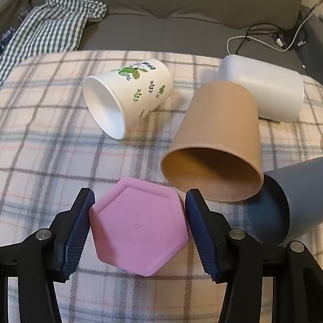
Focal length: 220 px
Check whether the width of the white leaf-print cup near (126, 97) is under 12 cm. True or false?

True.

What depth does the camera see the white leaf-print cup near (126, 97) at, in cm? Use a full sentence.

The range from the camera to the white leaf-print cup near (126, 97) is 19.0 cm.

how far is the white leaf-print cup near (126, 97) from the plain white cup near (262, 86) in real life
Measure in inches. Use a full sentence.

The Euclidean distance from the plain white cup near (262, 86) to the white leaf-print cup near (126, 97) measures 5.8 in.

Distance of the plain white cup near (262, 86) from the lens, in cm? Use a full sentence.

The distance from the camera to the plain white cup near (262, 86) is 20.2 cm.

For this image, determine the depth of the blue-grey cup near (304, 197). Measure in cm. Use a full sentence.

The blue-grey cup near (304, 197) has a depth from the camera of 12.9 cm.

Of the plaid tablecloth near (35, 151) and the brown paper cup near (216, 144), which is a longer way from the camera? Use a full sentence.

In this photo, of the plaid tablecloth near (35, 151) and the brown paper cup near (216, 144), the more distant one is the plaid tablecloth.

